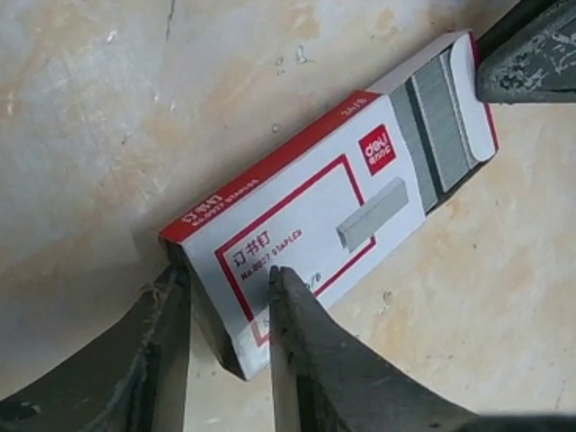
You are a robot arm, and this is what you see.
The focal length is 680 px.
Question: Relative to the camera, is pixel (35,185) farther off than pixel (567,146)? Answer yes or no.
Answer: No.

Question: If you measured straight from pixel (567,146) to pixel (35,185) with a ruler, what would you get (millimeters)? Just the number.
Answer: 191

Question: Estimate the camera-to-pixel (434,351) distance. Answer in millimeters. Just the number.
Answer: 218

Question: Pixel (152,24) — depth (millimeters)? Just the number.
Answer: 138

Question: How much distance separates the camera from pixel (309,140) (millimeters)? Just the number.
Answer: 162

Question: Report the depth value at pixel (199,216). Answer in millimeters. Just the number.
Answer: 145

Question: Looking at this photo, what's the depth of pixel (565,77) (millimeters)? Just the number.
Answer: 189

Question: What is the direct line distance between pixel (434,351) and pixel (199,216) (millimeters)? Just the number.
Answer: 106

